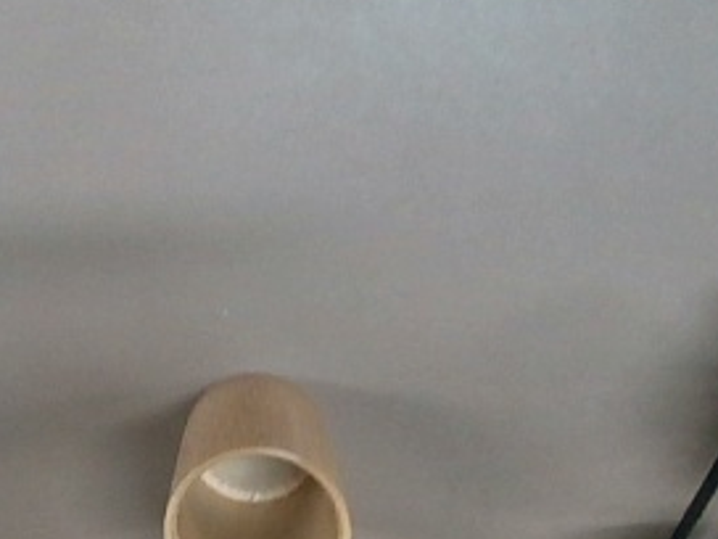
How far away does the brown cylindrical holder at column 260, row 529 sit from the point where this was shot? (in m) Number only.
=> 0.524
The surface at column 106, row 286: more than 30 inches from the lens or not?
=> No
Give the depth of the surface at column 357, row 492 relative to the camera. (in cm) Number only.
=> 58.7
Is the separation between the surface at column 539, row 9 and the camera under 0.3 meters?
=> No
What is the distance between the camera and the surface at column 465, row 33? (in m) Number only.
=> 0.550
